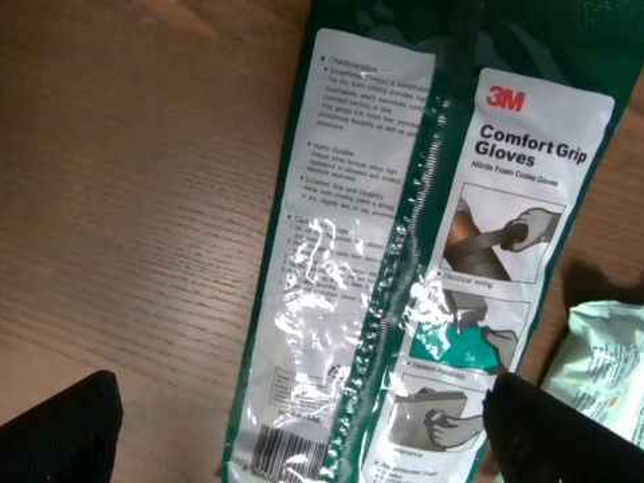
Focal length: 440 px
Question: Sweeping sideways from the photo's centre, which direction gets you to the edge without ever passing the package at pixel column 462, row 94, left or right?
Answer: left

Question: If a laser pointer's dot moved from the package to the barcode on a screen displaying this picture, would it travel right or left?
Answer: left

